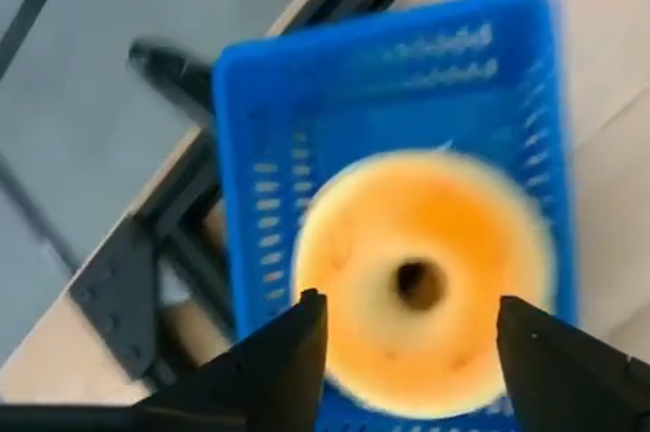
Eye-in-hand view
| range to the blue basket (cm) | 18.1 |
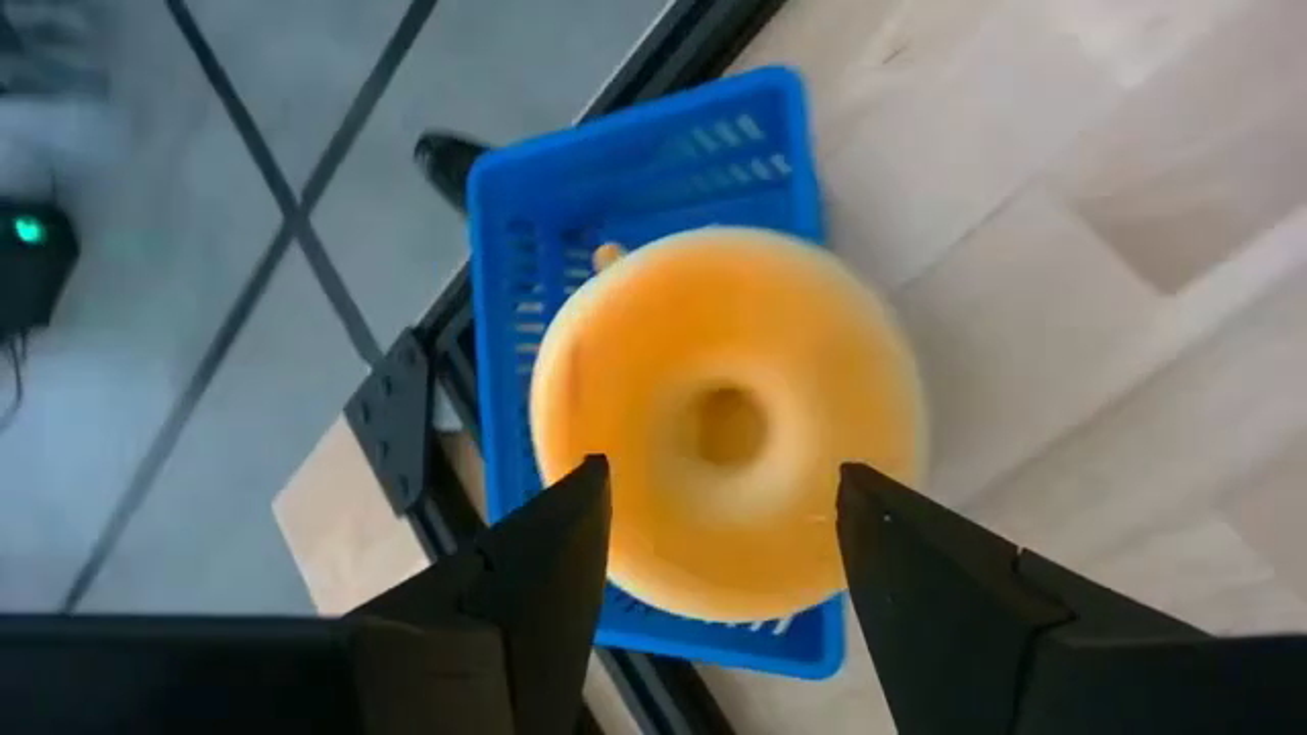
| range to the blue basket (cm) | 20.2 |
